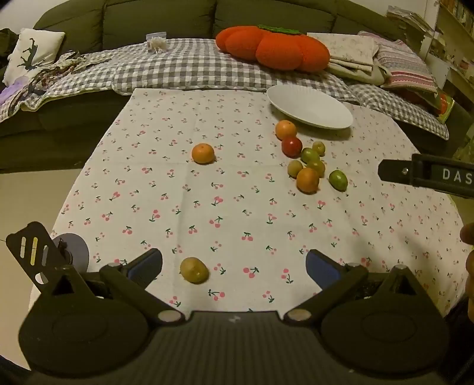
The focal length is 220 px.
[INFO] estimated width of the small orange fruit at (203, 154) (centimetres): 3.6
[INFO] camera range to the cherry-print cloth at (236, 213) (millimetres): 294
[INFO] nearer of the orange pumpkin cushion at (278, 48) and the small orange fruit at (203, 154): small orange fruit
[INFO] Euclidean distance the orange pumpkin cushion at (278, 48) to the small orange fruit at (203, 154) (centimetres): 40.3
